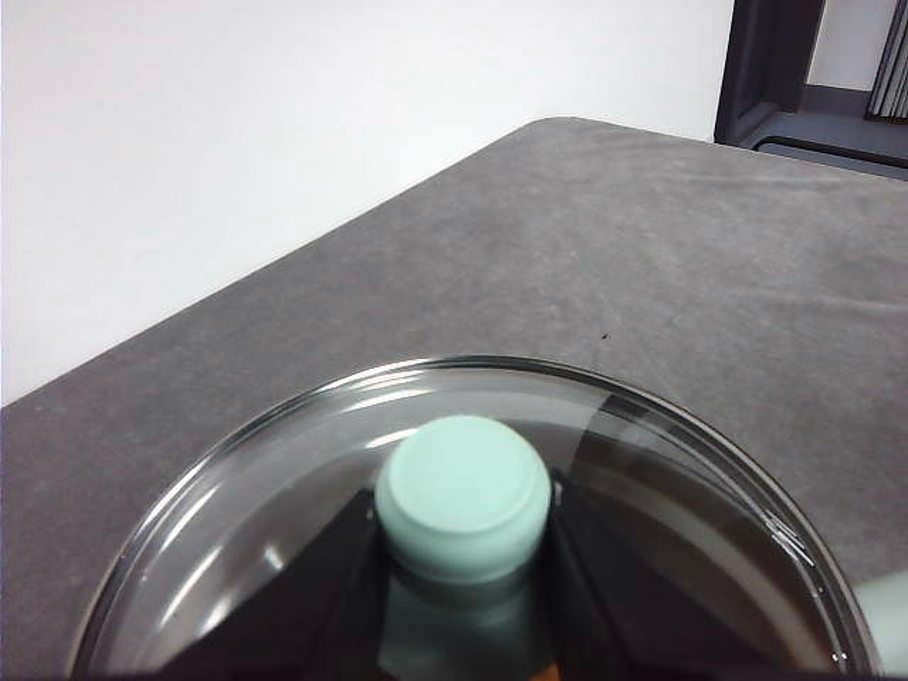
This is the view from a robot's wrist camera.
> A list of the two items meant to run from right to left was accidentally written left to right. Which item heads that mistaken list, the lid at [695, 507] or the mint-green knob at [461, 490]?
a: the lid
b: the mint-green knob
b: the mint-green knob
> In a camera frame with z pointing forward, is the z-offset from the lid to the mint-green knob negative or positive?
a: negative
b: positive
a: negative
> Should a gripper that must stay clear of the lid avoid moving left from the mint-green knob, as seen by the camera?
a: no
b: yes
a: no
